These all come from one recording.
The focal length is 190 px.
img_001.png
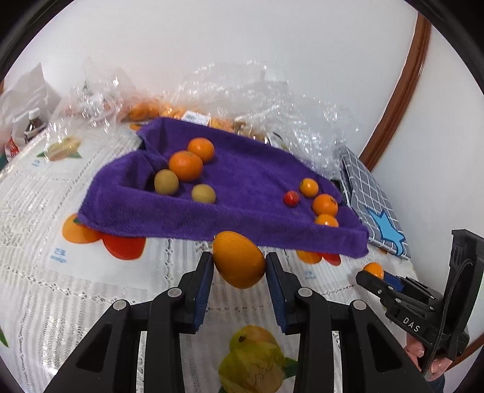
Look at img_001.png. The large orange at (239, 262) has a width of 0.041 m.
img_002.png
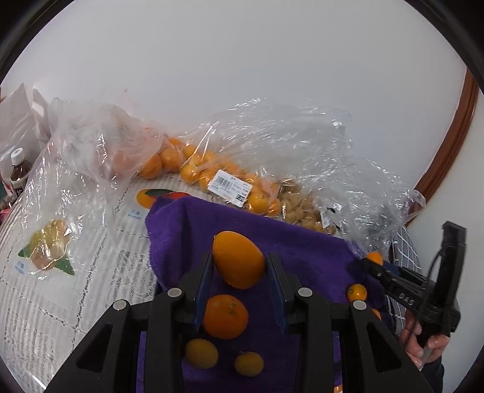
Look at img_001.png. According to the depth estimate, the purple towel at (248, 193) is 0.250 m from the camera.
